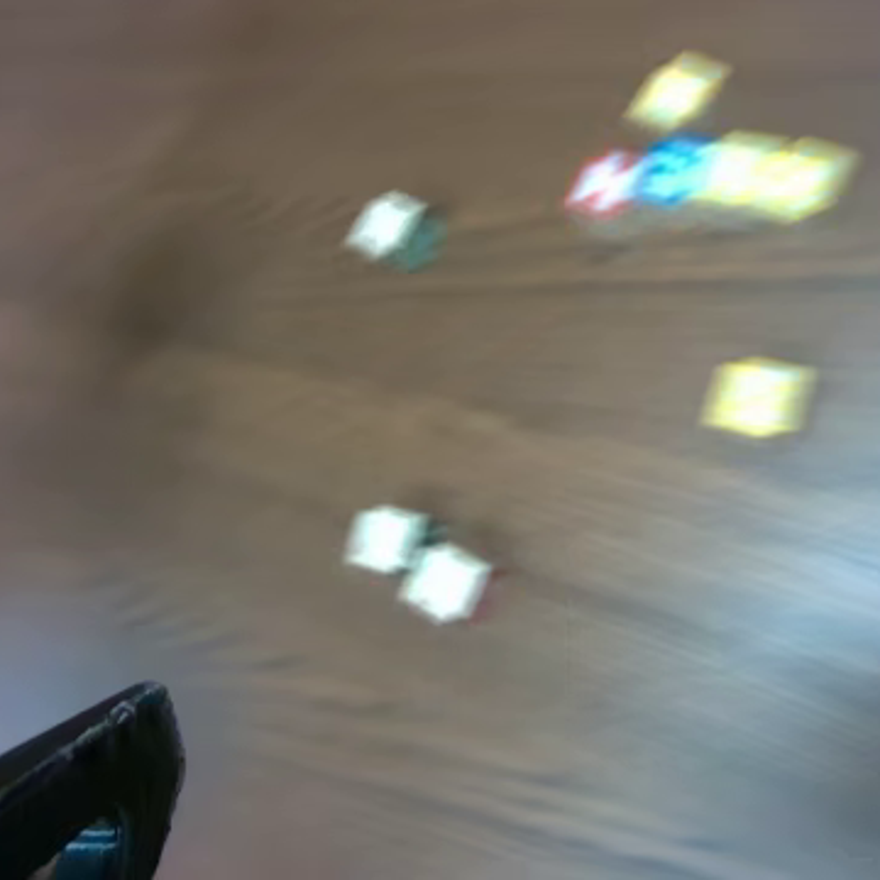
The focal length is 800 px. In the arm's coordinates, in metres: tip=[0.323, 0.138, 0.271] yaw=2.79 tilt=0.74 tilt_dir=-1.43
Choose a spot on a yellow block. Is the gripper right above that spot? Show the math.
Yellow block: at (756, 399)
Spot straight below the gripper: (814, 639)
Error right in the picture ≈ -0.016 m
Error up in the picture ≈ 0.103 m
Picture right, in the arm's axes = (cos(yaw), sin(yaw)) = (cos(2.79), sin(2.79)) = (-0.939, 0.344)
Picture up, in the arm's axes = (-sin(yaw), cos(yaw)) = (-0.344, -0.939)
Move = error right · picture right + error up · picture up = -0.016 · (-0.939, 0.344) + 0.103 · (-0.344, -0.939) = (-0.020, -0.102) m
Target = tip + move = (0.323, 0.138) + (-0.020, -0.102) = (0.303, 0.036) m
Distance to move = √((-0.020)² + (-0.102)²) = 0.104 m
Lined up (within 0.02 m)? 0.104 ≥ 0.02, so no
